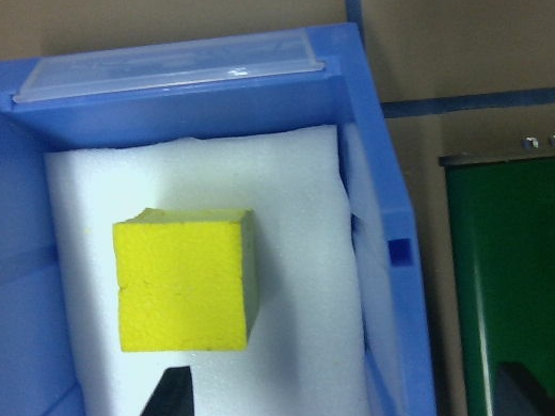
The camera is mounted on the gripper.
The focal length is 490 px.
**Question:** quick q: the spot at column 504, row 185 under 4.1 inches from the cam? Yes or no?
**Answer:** No.

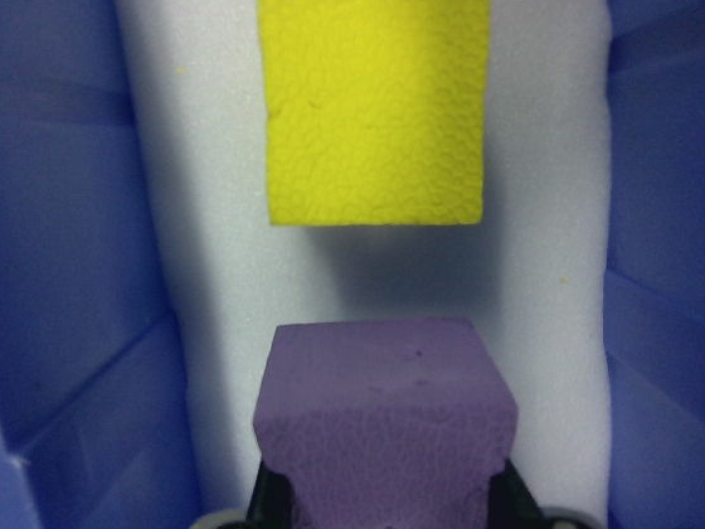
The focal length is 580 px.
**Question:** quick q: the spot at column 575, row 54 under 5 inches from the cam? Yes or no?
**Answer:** No.

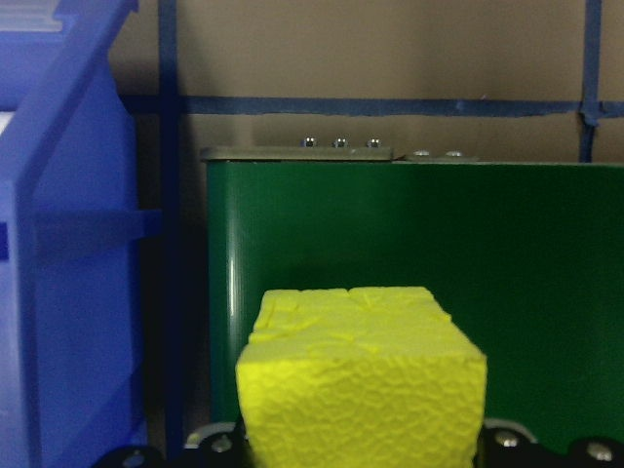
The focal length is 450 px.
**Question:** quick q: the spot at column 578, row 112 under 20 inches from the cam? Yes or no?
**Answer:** Yes.

